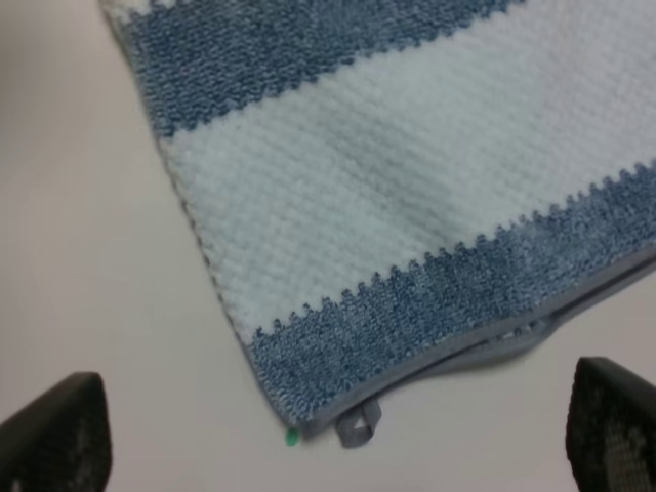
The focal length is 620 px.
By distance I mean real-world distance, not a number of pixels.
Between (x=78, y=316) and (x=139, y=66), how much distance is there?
108mm

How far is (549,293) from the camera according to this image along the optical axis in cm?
27.2

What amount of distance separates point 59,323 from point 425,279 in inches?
6.26

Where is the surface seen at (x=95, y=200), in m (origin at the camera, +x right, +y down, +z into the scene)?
(-0.099, -0.020, 0.266)

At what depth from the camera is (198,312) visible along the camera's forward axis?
27.7cm

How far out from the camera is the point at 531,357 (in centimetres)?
30.4

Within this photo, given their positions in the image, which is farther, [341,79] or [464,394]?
[464,394]

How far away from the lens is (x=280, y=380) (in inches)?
10.55

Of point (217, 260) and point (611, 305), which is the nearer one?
point (217, 260)

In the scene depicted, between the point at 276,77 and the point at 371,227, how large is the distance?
0.075 metres

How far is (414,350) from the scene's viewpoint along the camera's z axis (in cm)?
27.3

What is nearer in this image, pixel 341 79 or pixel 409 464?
pixel 341 79

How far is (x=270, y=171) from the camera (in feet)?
0.874

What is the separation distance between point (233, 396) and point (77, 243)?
9.5 cm

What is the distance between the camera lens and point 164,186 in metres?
0.270

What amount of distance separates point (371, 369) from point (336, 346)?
0.018 meters

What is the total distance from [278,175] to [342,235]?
0.038 m

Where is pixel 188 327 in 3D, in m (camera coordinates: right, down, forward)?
(-0.063, 0.035, 0.277)

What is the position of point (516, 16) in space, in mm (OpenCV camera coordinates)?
(79, -99, 269)

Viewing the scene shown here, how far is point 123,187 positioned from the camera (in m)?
0.267

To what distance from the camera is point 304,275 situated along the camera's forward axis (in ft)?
0.893
